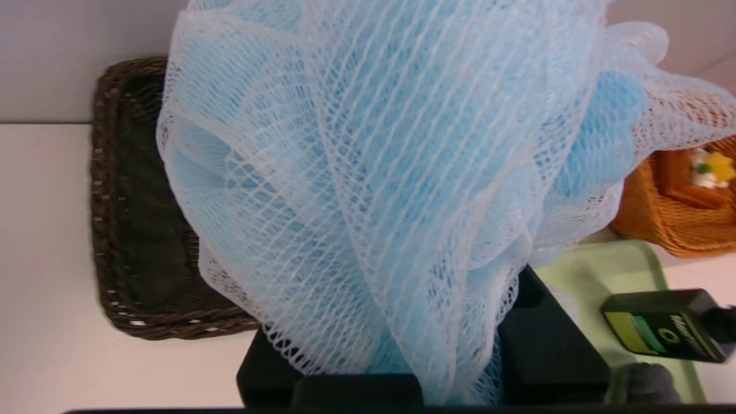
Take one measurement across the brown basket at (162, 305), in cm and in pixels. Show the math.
Physical size ≈ 19.0 cm
Opposite edges: (98, 80), (188, 338)
Size in the image = √((188 − 98)² + (338 − 80)²) = 273 px
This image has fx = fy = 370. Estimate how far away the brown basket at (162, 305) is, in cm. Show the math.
Distance from the camera = focal length × physical size / size in the image = 370 × 19.0 / 273 = 25.8 cm
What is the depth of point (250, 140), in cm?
6.5
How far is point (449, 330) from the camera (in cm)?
6.1
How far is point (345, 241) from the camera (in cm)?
6.4
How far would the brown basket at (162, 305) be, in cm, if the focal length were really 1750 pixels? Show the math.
Distance from the camera = focal length × physical size / size in the image = 1750 × 19.0 / 273 = 121.8 cm
